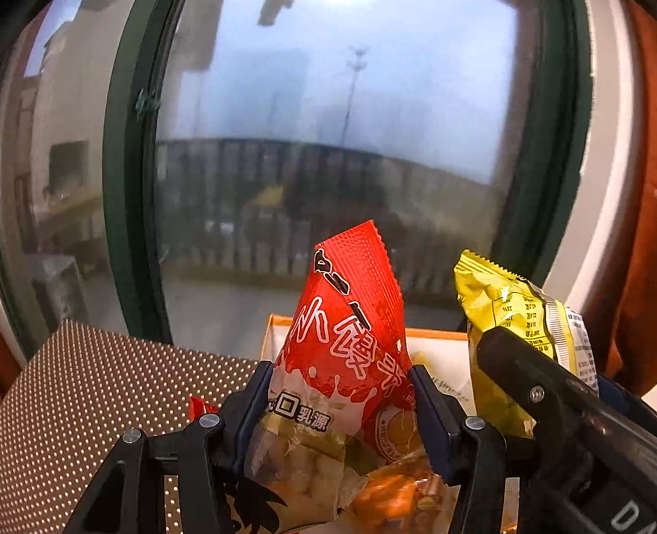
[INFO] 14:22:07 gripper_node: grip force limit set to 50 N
what is distance of the red snack packet at (342, 342) to the camera 10.4 cm
Give the depth of the point at (478, 138) relative to the camera. 43.5 cm
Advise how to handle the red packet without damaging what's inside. Grip gently, avoid squeezing
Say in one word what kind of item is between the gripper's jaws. Packet
how far apart the red snack packet at (342, 342) and the point at (162, 335) 63.5 cm
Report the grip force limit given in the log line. The grip force limit is 50 N.
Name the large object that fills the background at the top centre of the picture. A window
From this vantage point, how far off is the yellow packet at (504, 311)? 10.8 cm
